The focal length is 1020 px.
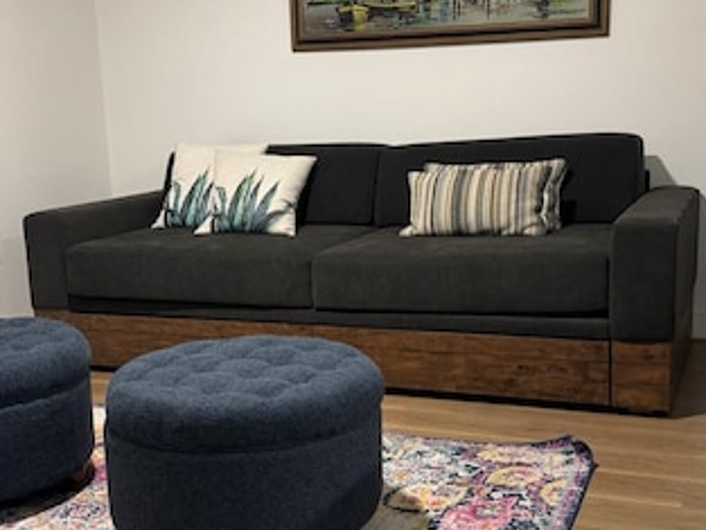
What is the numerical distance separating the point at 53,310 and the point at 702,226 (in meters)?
2.56

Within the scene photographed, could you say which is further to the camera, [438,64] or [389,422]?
[438,64]

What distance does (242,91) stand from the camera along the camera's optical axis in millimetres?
4627

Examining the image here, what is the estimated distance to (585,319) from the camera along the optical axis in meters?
3.21

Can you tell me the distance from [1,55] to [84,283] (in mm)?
1124

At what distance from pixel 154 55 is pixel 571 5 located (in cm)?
194

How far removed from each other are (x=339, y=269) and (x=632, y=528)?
4.74ft

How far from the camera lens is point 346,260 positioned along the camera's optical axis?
349cm

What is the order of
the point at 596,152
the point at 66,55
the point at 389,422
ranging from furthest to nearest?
1. the point at 66,55
2. the point at 596,152
3. the point at 389,422

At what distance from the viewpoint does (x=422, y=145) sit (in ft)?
13.5

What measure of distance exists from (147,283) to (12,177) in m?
1.01

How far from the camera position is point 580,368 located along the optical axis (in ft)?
10.5

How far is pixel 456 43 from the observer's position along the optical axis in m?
4.21

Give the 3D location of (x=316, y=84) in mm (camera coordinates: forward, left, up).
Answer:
(4486, 160, 793)

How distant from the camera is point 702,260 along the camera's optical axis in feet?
13.2

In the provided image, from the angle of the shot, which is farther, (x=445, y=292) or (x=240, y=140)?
(x=240, y=140)

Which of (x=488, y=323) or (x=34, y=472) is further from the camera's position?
(x=488, y=323)

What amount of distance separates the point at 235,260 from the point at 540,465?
1.39 meters

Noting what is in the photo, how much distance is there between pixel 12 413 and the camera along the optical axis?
2406 mm

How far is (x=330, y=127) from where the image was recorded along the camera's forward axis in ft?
14.8

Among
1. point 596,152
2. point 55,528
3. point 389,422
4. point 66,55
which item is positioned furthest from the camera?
point 66,55

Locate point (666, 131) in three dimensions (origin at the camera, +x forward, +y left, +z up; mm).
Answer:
(3998, -1218, 517)

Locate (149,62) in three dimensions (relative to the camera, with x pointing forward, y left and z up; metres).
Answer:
(4.79, 0.96, 0.96)
